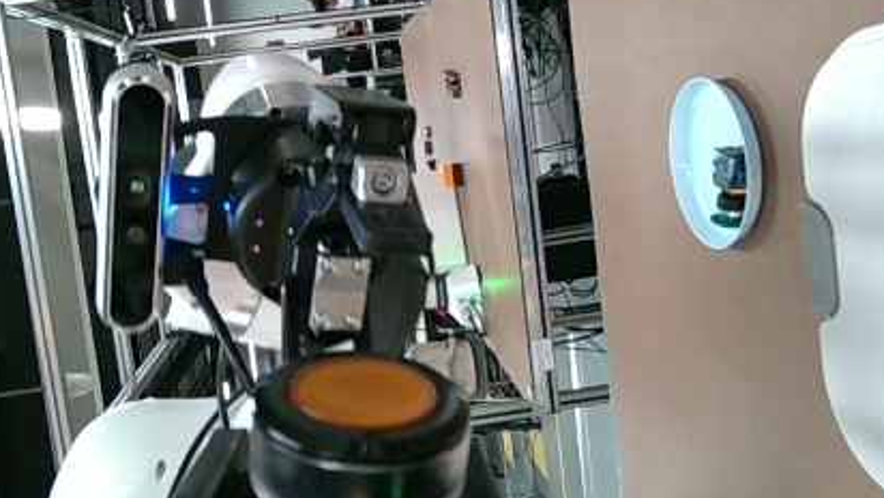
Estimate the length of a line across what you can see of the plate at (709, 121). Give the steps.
Physical size ≈ 17.4 cm
Opposite edges: (716, 82), (716, 247)
Apparent size = 247 - 82 = 165 px
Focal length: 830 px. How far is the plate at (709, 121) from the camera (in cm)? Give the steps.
Depth = focal length * physical size / apparent size = 830 * 17.4 / 165 = 87.5 cm
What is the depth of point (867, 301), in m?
0.41
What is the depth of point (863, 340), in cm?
41.8
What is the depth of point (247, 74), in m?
0.40
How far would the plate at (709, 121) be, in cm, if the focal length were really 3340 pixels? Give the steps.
Depth = focal length * physical size / apparent size = 3340 * 17.4 / 165 = 352.2 cm
